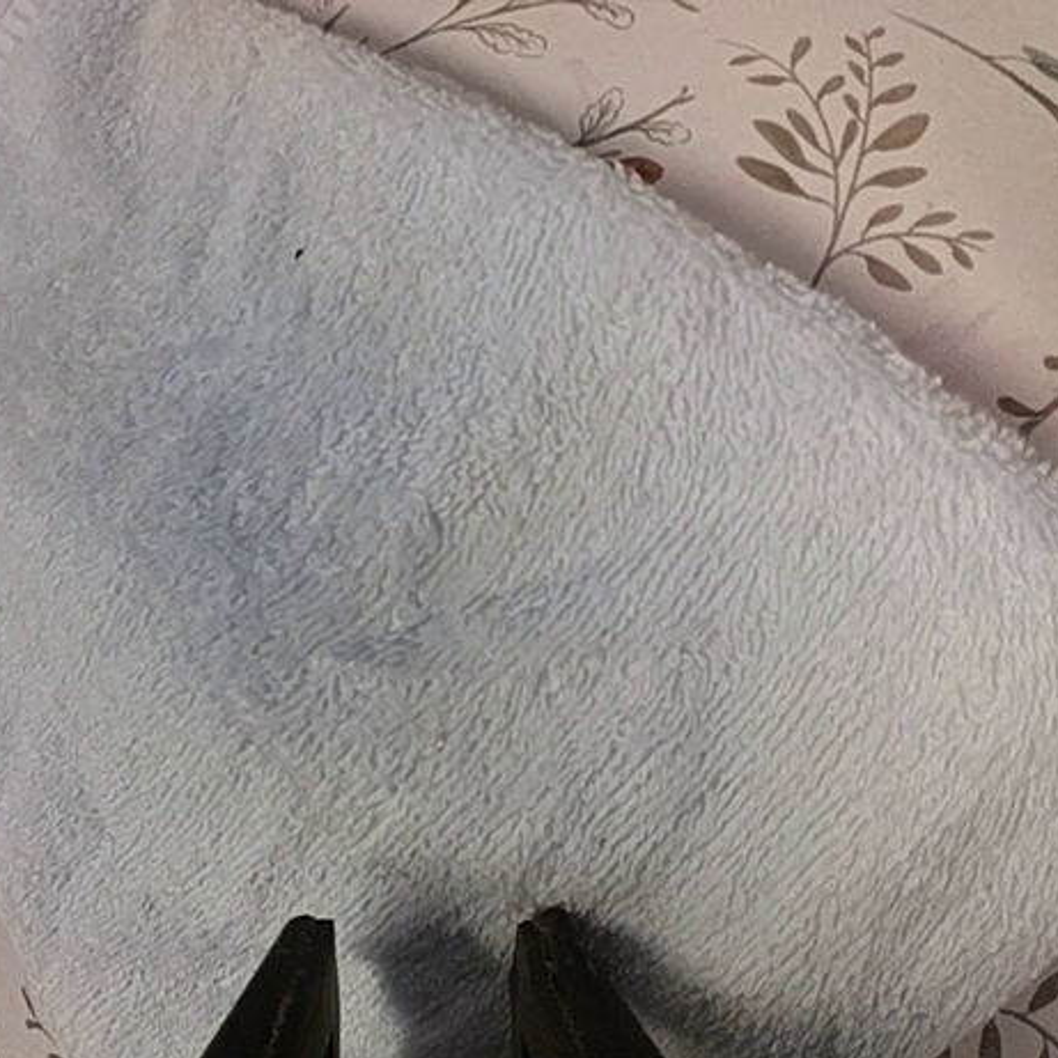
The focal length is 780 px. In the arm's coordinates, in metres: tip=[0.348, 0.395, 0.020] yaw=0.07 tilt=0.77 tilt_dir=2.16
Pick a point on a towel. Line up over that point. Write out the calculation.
Towel: pixel (368, 529)
Where the gripper would land: (424, 946)
Gap right in the picture ≈ -0.005 m
Gap up in the picture ≈ 0.055 m
Picture right, in the arm's axes = (cos(yaw), sin(yaw)) = (cos(0.07), sin(0.07)) = (0.998, 0.070)
Picture up, in the arm's axes = (-sin(yaw), cos(yaw)) = (-0.070, 0.998)
Move = gap right * picture right + gap up * picture up = -0.005 * (0.998, 0.070) + 0.055 * (-0.070, 0.998) = (-0.009, 0.055) m
New position = tip + move = (0.348, 0.395) + (-0.009, 0.055) = (0.339, 0.450) m
Distance to move = sqrt((-0.009)^2 + 0.055^2) = 0.056 m
Already lined up (within 0.02 m)? 0.056 >= 0.02, so no
